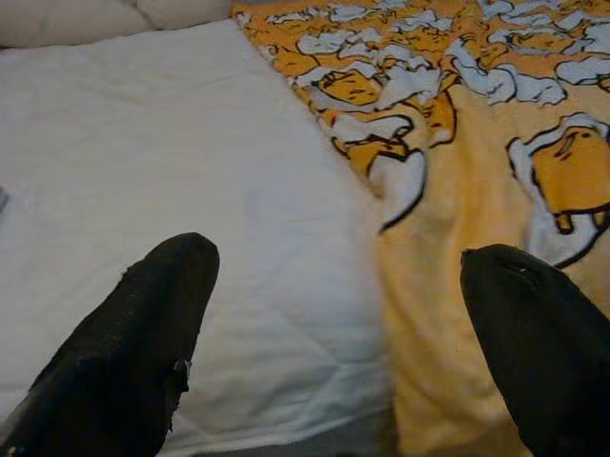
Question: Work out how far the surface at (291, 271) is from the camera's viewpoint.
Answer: around 36.1 cm

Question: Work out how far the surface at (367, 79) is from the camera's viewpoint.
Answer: around 66.0 cm

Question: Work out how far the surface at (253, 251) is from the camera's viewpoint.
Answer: around 38.0 cm

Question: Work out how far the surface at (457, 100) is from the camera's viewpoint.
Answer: around 51.2 cm

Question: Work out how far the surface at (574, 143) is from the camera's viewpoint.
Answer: around 44.1 cm

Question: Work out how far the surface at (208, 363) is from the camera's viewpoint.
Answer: around 32.5 cm

